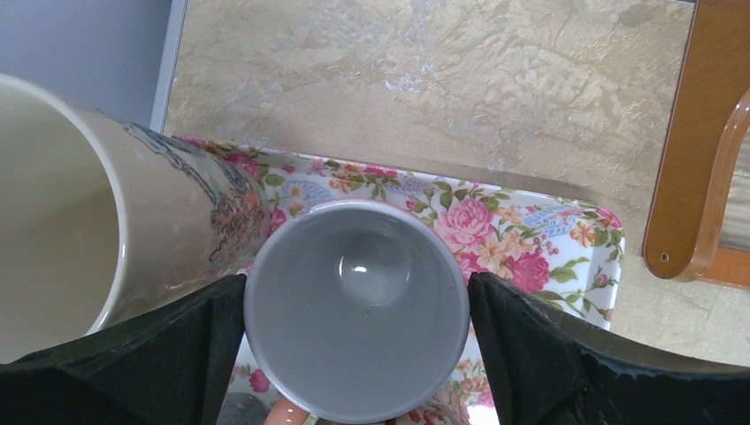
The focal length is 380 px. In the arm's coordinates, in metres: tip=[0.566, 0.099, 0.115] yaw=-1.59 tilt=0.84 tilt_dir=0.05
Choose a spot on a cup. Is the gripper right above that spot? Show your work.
Cup: at (357, 300)
Going straight down, the gripper lands at: (367, 271)
Error right in the picture ≈ -0.004 m
Error up in the picture ≈ -0.013 m
Picture right, in the arm's axes = (cos(yaw), sin(yaw)) = (cos(-1.59), sin(-1.59)) = (-0.019, -1.000)
Picture up, in the arm's axes = (-sin(yaw), cos(yaw)) = (1.000, -0.019)
Move = error right × picture right + error up × picture up = -0.004 × (-0.019, -1.000) + (-0.013) × (1.000, -0.019) = (-0.013, 0.004) m
Target = tip + move = (0.566, 0.099) + (-0.013, 0.004) = (0.553, 0.103) m
Length of the move = √((-0.013)² + 0.004²) = 0.014 m
Lined up (within 0.02 m)? 0.014 < 0.02, so yes
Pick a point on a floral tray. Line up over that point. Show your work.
Floral tray: at (545, 239)
Going straight down, the gripper lands at: (367, 271)
Error right in the picture ≈ 0.102 m
Error up in the picture ≈ 0.012 m
Picture right, in the arm's axes = (cos(yaw), sin(yaw)) = (cos(-1.59), sin(-1.59)) = (-0.019, -1.000)
Picture up, in the arm's axes = (-sin(yaw), cos(yaw)) = (1.000, -0.019)
Move = error right × picture right + error up × picture up = 0.102 × (-0.019, -1.000) + 0.012 × (1.000, -0.019) = (0.010, -0.102) m
Target = tip + move = (0.566, 0.099) + (0.010, -0.102) = (0.576, -0.003) m
Length of the move = √(0.010² + (-0.102)²) = 0.102 m
Already lined up (within 0.02 m)? 0.102 ≥ 0.02, so no
